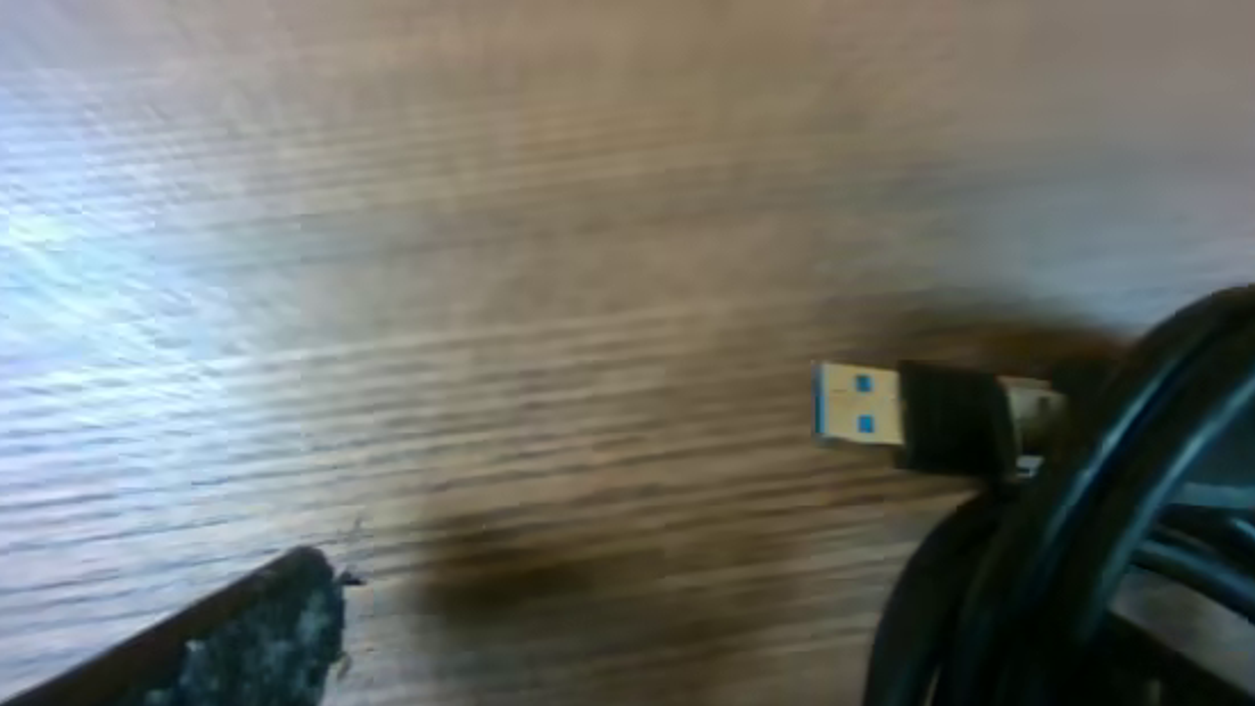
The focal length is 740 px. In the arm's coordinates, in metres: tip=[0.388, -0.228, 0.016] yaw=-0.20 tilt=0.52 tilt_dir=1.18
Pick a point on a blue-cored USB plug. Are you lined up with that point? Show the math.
Blue-cored USB plug: at (868, 406)
Where the gripper would land: (644, 551)
Gap right in the picture ≈ 0.036 m
Gap up in the picture ≈ 0.024 m
Picture right, in the arm's axes = (cos(yaw), sin(yaw)) = (cos(-0.20), sin(-0.20)) = (0.980, -0.199)
Picture up, in the arm's axes = (-sin(yaw), cos(yaw)) = (0.199, 0.980)
Move = gap right × picture right + gap up × picture up = 0.036 × (0.980, -0.199) + 0.024 × (0.199, 0.980) = (0.040, 0.016) m
Goal = tip + move = (0.388, -0.228) + (0.040, 0.016) = (0.428, -0.212) m
Length of the move = √(0.040² + 0.016²) = 0.043 m
Lined up (within 0.02 m)? 0.043 ≥ 0.02, so no
